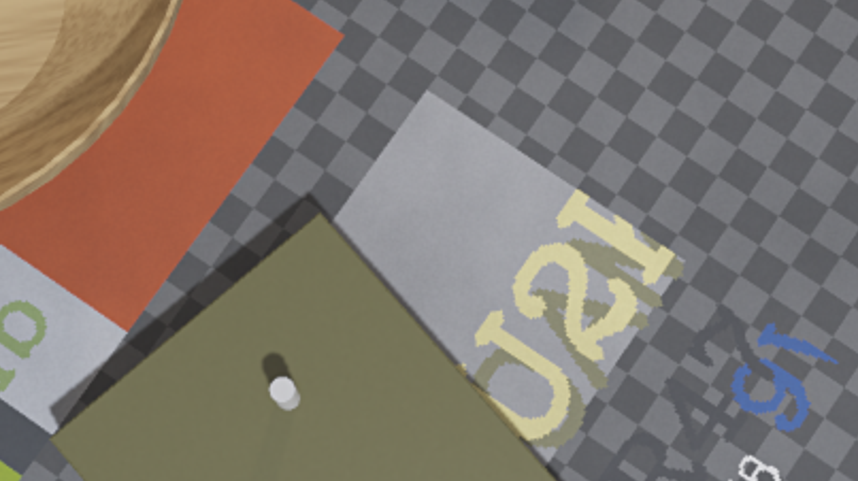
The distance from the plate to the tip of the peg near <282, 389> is 14 mm.
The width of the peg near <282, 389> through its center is 5 mm.
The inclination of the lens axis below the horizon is 76 deg.
